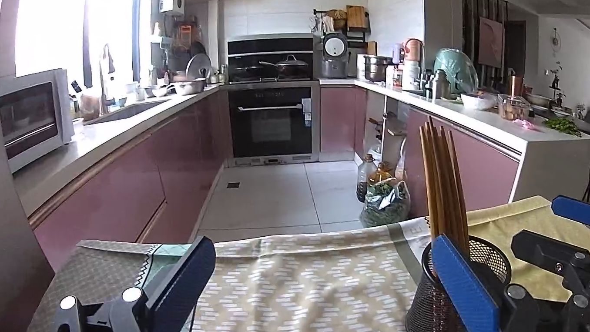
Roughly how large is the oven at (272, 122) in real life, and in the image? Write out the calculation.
Actual size ≈ 82.0 cm
Opposite edges: (231, 124), (318, 121)
Apparent size = √((318 − 231)² + (124 − 121)²) = 87 px
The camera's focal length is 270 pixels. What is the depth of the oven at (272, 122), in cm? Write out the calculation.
Distance = focal length × actual size / apparent size = 270 × 82.0 / 87 = 254.5 cm
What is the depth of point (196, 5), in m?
2.308
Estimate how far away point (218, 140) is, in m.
2.326
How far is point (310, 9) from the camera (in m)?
2.599
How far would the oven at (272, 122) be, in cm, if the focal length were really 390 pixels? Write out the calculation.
Distance = focal length × actual size / apparent size = 390 × 82.0 / 87 = 367.6 cm
